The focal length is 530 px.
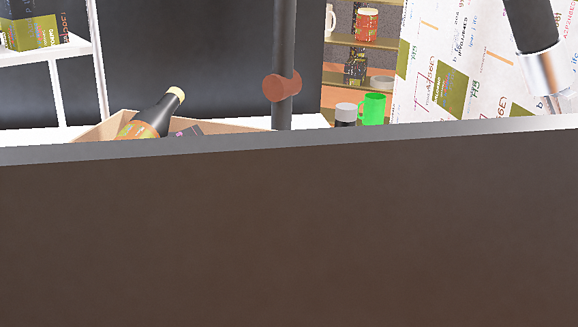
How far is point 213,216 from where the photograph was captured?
25.2 centimetres

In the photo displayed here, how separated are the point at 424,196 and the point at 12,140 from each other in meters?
1.057

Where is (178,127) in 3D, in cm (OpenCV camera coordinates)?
(-20.2, -6.5, 97.4)

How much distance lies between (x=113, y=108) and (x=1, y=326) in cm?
107.5

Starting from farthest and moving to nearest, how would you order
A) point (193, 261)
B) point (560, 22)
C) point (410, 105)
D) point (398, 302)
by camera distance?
point (410, 105) > point (560, 22) > point (398, 302) > point (193, 261)

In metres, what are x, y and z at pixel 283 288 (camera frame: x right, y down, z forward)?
(-0.003, 0.066, 0.281)

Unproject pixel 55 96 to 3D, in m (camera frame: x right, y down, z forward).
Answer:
(-0.499, -0.144, 1.145)

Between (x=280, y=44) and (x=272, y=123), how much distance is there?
161 millimetres

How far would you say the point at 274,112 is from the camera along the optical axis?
104.6 cm

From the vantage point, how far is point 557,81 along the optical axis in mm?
680

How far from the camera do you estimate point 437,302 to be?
311 millimetres

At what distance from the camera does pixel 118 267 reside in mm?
253

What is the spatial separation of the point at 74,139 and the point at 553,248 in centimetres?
75.0

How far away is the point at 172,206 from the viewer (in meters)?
0.245

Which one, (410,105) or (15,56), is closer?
(15,56)

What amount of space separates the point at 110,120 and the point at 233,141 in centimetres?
76.7

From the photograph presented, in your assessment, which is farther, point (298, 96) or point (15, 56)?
point (298, 96)

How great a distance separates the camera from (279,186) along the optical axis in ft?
0.831

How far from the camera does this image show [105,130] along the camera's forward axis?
37.12 inches

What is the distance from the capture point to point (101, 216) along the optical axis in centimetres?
24.0

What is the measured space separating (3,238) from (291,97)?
831 millimetres

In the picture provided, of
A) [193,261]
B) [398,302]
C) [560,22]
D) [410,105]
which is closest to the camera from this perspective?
[193,261]
